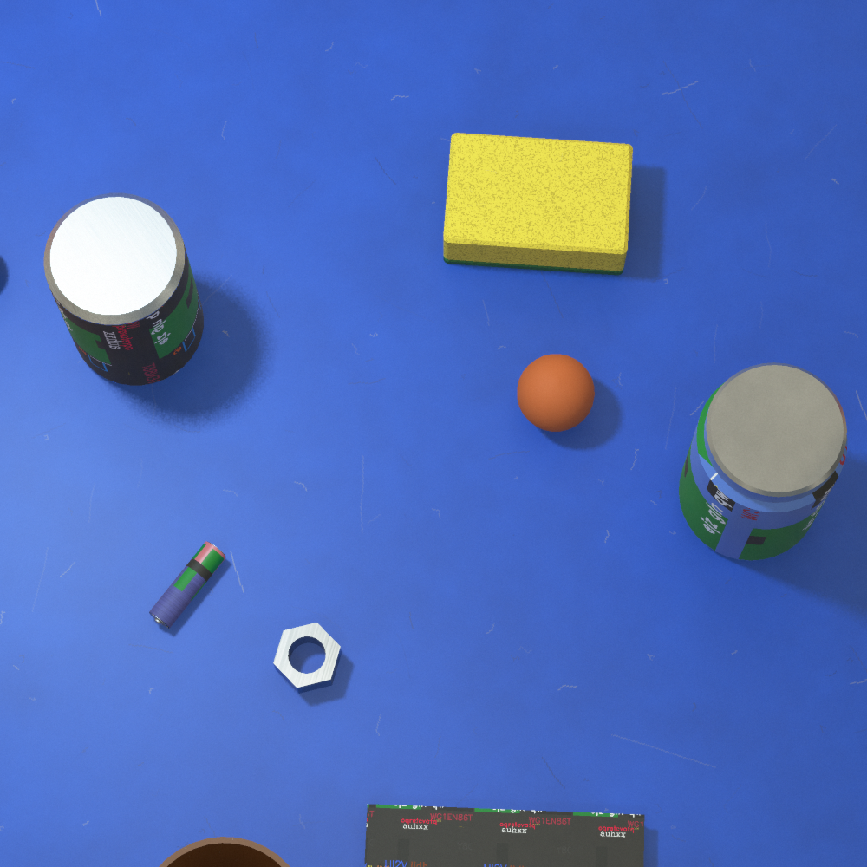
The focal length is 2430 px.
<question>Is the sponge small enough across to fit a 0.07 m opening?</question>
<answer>No</answer>
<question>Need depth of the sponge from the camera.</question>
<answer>Around 1.35 m.</answer>
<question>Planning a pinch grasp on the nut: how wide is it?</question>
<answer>Best guess: 0.04 m.</answer>
